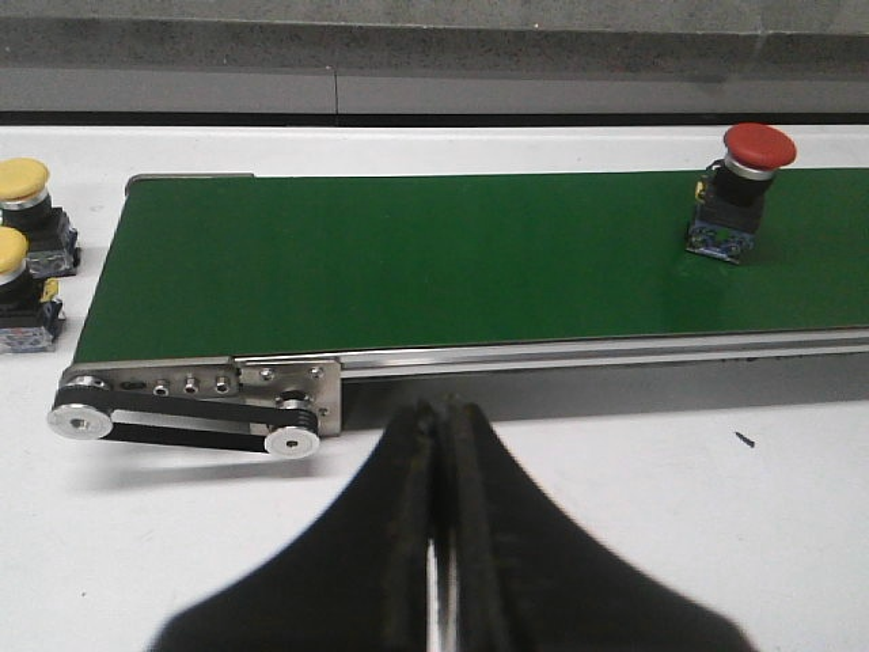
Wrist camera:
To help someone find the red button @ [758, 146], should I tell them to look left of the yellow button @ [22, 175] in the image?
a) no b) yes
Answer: a
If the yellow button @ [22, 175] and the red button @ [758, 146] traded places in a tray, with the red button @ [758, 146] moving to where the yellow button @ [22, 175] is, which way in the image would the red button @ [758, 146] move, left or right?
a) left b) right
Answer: a
